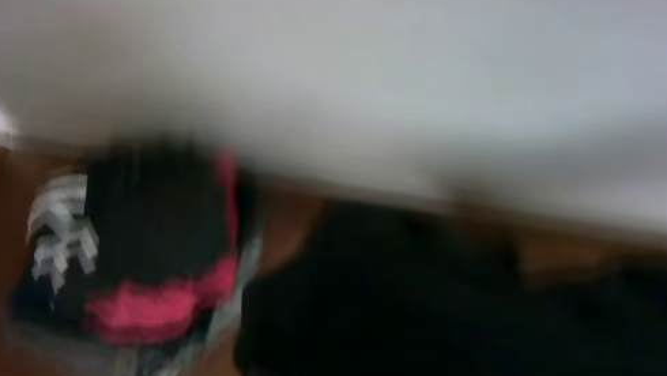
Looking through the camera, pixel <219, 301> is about 53 cm away.
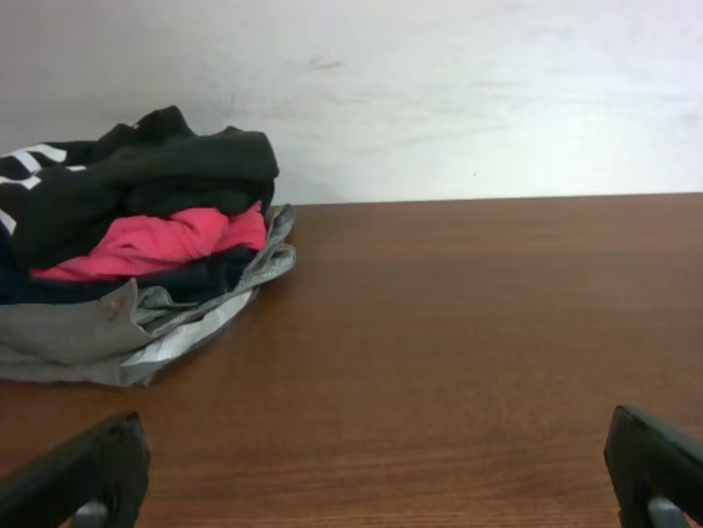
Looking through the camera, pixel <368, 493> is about 27 cm away.
